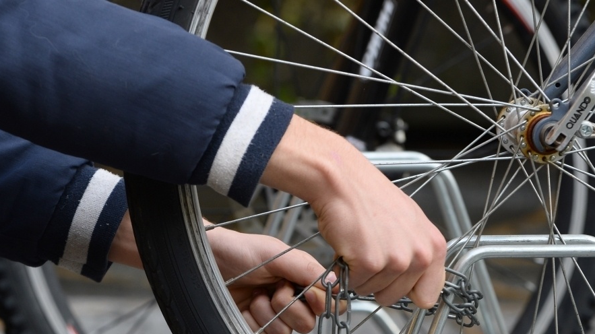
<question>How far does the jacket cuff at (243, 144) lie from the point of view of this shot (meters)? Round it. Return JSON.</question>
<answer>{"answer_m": 1.01}</answer>
